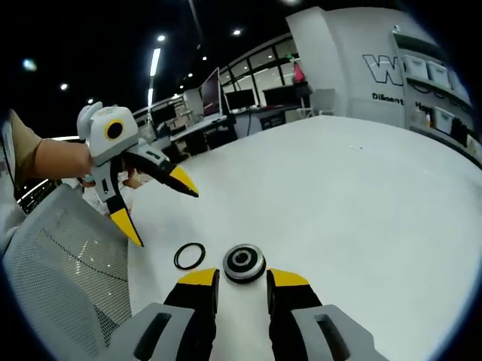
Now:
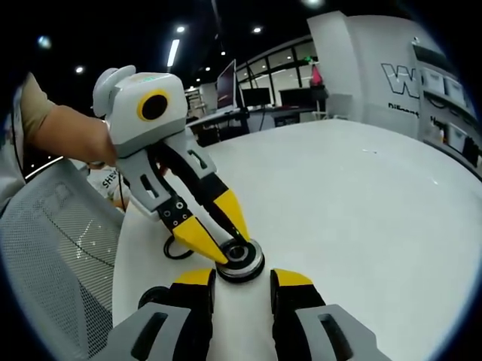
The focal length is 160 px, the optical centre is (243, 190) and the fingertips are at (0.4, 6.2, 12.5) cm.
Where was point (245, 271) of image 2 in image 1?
[248, 273]
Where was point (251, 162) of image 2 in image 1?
[242, 169]
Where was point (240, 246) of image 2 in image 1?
[244, 252]
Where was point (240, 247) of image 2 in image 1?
[244, 252]
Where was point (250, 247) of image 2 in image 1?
[252, 253]
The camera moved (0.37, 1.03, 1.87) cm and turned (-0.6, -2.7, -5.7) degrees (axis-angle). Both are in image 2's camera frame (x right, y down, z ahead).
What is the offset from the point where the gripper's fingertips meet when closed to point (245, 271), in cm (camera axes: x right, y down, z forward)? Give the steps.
Match in image 1: (248, 273)
Lens distortion: small
With the camera's turn undone = (248, 273) rotated by (0.6, 2.7, 5.7) degrees = (247, 271)
Shift in x = 247 - 245 = 2 px, too small to triangulate
Depth: about 11.4 cm
Right of the camera: about 0.2 cm
Down from the camera: about 6.3 cm
Offset = (right, down, depth) - fingertips = (0.2, 6.3, 11.4) - (0.4, 6.2, 12.5) = (-0.2, 0.1, -1.1) cm
Between the fingers? yes
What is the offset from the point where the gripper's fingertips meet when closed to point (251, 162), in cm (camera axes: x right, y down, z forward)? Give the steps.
Match in image 1: (242, 169)
Lens distortion: small
With the camera's turn undone = (242, 169) rotated by (0.6, 2.7, 5.7) degrees = (252, 168)
Shift in y = 168 - 162 = 6 px, too small to triangulate
Depth: about 34.8 cm
Right of the camera: about 1.8 cm
Down from the camera: about -6.3 cm
Offset = (right, down, depth) - fingertips = (1.8, -6.3, 34.8) - (0.4, 6.2, 12.5) = (1.4, -12.5, 22.3) cm
Between the fingers? no
